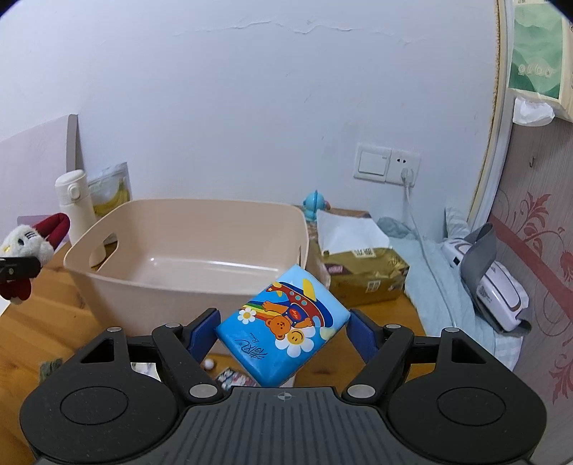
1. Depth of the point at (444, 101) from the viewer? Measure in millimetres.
about 509mm
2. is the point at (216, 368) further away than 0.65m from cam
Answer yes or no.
no
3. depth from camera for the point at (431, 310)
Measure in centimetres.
about 38.3cm
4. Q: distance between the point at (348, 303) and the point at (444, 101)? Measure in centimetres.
about 57.0cm
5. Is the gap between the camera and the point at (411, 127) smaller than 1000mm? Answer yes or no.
yes
